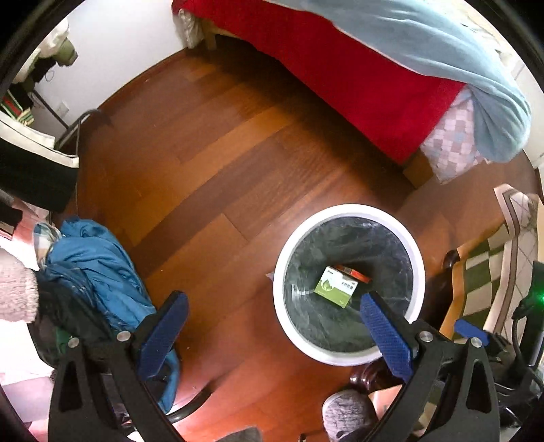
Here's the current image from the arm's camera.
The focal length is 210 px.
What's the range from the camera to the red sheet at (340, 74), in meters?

0.468

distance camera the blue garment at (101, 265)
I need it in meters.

0.356

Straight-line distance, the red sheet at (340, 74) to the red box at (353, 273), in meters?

0.557

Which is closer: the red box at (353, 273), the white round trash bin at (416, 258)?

white round trash bin

